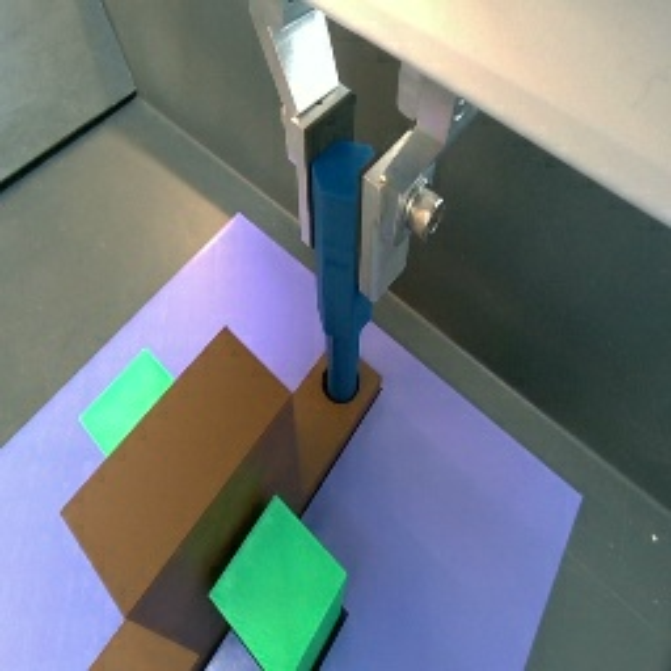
- the spot at pixel (664,279) camera depth (centimetres): 20.0
- point-to-point distance the spot at pixel (376,575)–the spot at pixel (142,520) (centimetres): 10.5
- greater camera distance (the spot at pixel (142,520), the spot at pixel (452,210)): spot at pixel (452,210)
- sensor-to-spot at pixel (549,82) distance (centimetres): 6.3
- which nearer the spot at pixel (300,116) vs the spot at pixel (562,294): spot at pixel (300,116)
